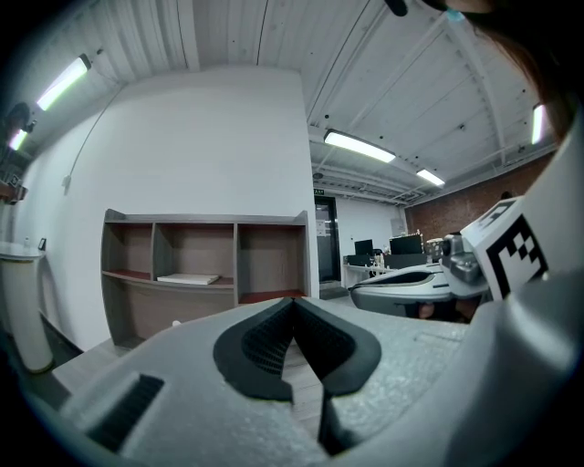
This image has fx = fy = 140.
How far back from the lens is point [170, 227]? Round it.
0.43 meters.

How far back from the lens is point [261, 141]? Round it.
0.65 meters.

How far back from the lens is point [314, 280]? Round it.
0.61 meters.

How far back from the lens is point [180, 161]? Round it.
0.53 meters.

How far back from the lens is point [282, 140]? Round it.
0.69 meters.

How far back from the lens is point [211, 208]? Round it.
0.54 meters.

